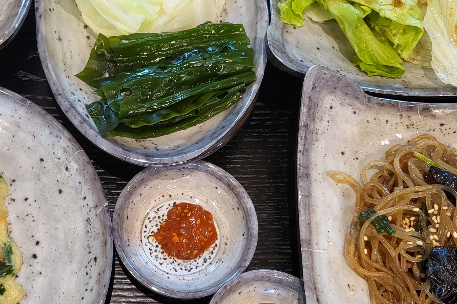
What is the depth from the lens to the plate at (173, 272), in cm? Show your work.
Edge pixels: (113, 229), (258, 229)
True size across the line of sight ≈ 9.0 cm
Size in pixels = 258 − 113 = 145 px
Focal length ≈ 640 px
Depth = focal length × true size / size in pixels = 640 × 9.0 / 145 = 39.7 cm
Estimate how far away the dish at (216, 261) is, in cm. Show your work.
Edge pixels: (112, 229), (258, 229)
True size across the line of sight ≈ 9.0 cm
Size in pixels = 258 − 112 = 146 px
Depth = focal length × true size / size in pixels = 640 × 9.0 / 146 = 39.5 cm
